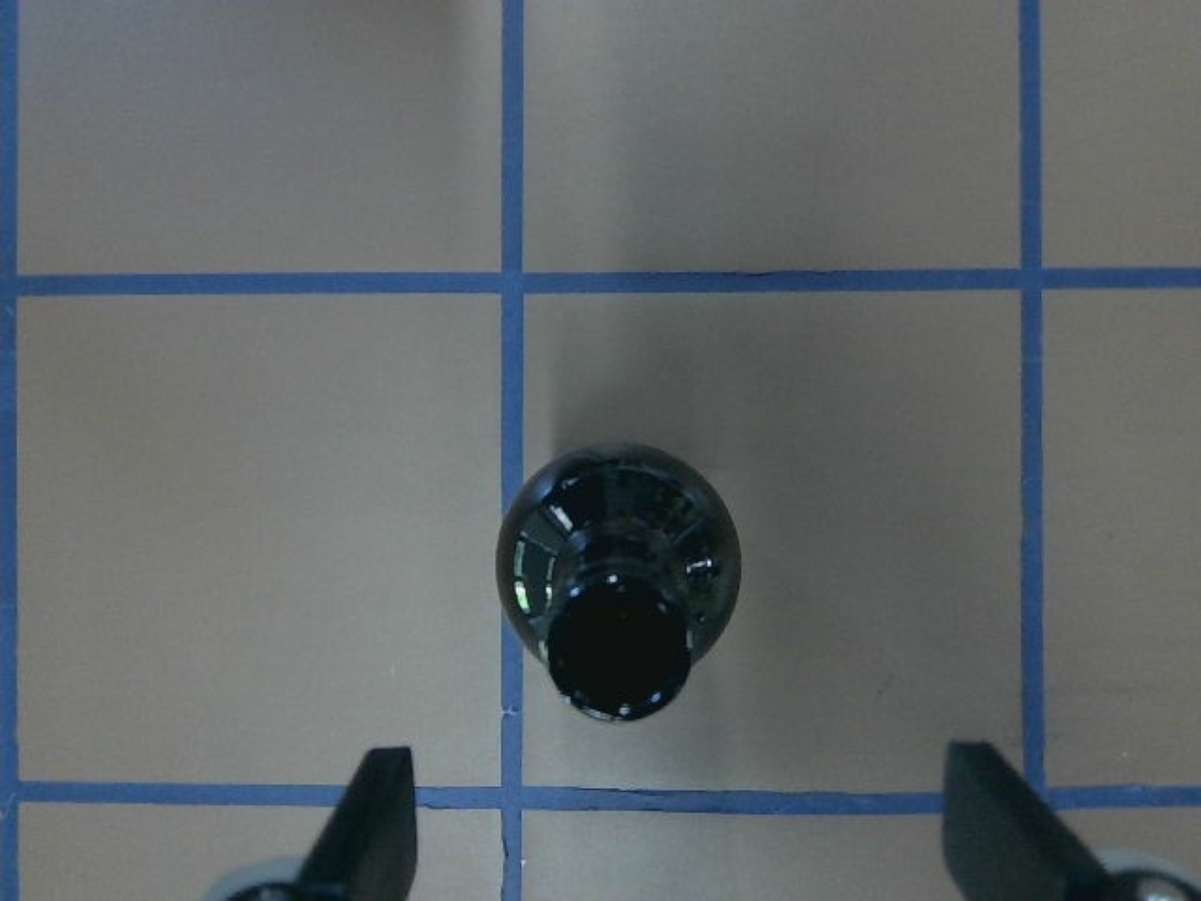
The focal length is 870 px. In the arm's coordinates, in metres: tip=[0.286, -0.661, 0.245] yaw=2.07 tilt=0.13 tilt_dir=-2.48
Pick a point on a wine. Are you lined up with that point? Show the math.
Wine: pixel (620, 599)
Where the gripper would land: (643, 586)
Gap right in the picture ~ -0.010 m
Gap up in the picture ~ 0.032 m
Picture right, in the arm's axes = (cos(yaw), sin(yaw)) = (cos(2.07), sin(2.07)) = (-0.479, 0.878)
Picture up, in the arm's axes = (-sin(yaw), cos(yaw)) = (-0.878, -0.479)
Move = gap right * picture right + gap up * picture up = -0.010 * (-0.479, 0.878) + 0.032 * (-0.878, -0.479) = (-0.023, -0.024) m
Goal = tip + move = (0.286, -0.661) + (-0.023, -0.024) = (0.263, -0.685) m
Length of the move = sqrt((-0.023)**2 + (-0.024)**2) = 0.033 m
Lined up (within 0.02 m)? 0.033 >= 0.02, so no
